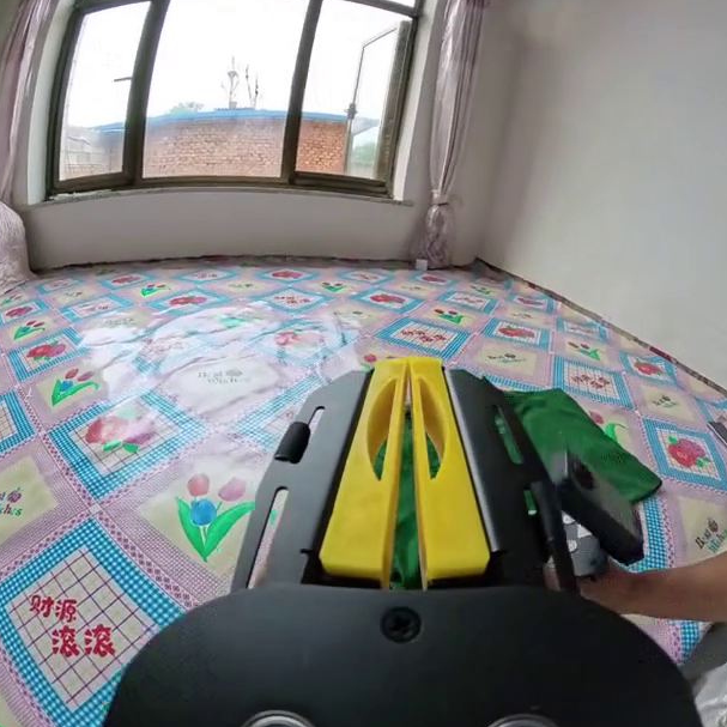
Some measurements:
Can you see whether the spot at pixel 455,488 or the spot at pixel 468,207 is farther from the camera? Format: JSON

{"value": "spot at pixel 468,207"}

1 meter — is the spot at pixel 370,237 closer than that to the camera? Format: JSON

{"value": false}

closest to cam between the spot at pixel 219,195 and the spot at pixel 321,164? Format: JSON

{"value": "spot at pixel 219,195"}

